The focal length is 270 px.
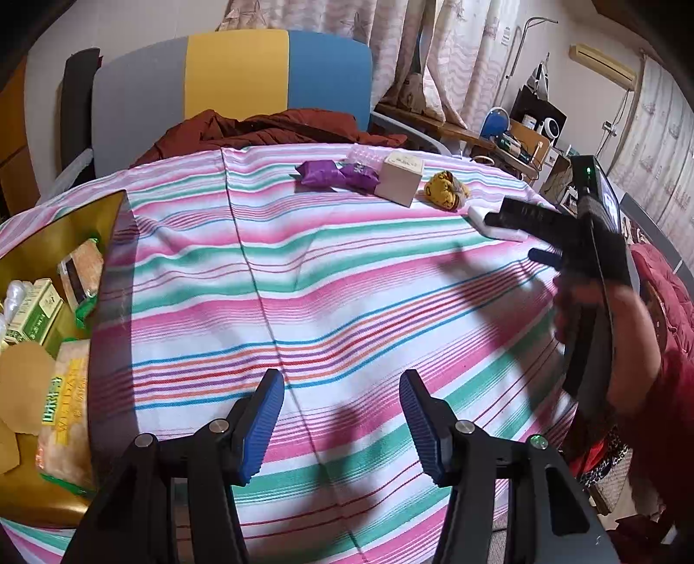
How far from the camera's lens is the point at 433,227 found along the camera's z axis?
29.7cm

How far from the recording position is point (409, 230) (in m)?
0.28

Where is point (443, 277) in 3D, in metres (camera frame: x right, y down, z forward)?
(0.094, -0.024, 0.232)

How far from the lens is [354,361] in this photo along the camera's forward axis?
163mm

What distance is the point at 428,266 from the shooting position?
0.24 metres

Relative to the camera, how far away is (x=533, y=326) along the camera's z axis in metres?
0.21

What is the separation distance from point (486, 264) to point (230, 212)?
282 mm

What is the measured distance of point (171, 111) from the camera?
1.907 ft

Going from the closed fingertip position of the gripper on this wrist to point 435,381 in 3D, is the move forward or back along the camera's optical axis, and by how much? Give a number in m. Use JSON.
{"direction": "forward", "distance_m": 0.029}

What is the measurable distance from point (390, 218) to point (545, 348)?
0.21m

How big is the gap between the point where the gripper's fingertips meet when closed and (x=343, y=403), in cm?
2.6

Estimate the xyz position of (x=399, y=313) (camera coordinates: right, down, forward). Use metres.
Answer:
(0.043, 0.007, 0.193)

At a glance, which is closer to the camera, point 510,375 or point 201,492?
point 201,492

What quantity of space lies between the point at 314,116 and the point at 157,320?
60.2cm

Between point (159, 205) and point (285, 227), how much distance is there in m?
0.16

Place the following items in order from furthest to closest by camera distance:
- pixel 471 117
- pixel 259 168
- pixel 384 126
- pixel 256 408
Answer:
pixel 471 117
pixel 384 126
pixel 259 168
pixel 256 408

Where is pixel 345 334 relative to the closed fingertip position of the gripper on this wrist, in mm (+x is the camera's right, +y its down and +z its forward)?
(3, -14, 45)

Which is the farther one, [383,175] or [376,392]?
[383,175]

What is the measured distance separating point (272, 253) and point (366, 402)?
14.4 cm

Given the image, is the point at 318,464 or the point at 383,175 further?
the point at 383,175

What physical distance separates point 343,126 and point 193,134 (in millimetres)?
358

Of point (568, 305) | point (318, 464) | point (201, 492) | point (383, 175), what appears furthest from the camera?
point (383, 175)

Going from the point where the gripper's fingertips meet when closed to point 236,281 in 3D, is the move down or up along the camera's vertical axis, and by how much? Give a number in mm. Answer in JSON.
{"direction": "up", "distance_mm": 51}

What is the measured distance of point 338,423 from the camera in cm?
13.5

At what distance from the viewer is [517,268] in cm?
27.5

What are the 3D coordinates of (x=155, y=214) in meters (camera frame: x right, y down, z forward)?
(-0.202, -0.096, 0.228)

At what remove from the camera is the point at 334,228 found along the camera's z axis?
0.823 feet
